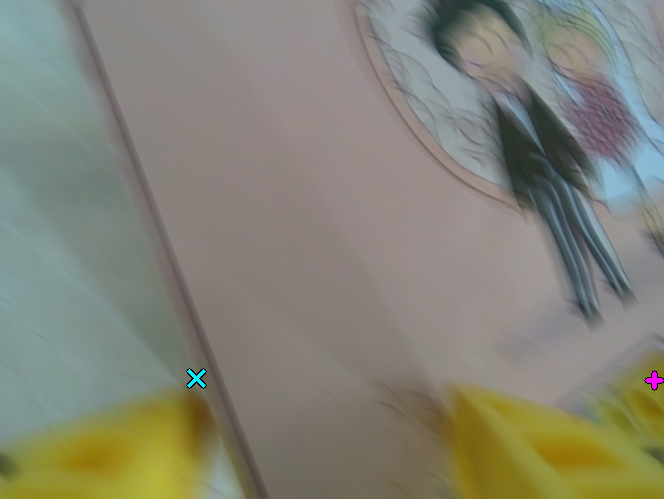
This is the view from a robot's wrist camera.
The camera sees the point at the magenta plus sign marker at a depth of fifteen centimetres.
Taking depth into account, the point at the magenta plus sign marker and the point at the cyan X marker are fifteen centimetres apart.
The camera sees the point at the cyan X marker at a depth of eight centimetres.
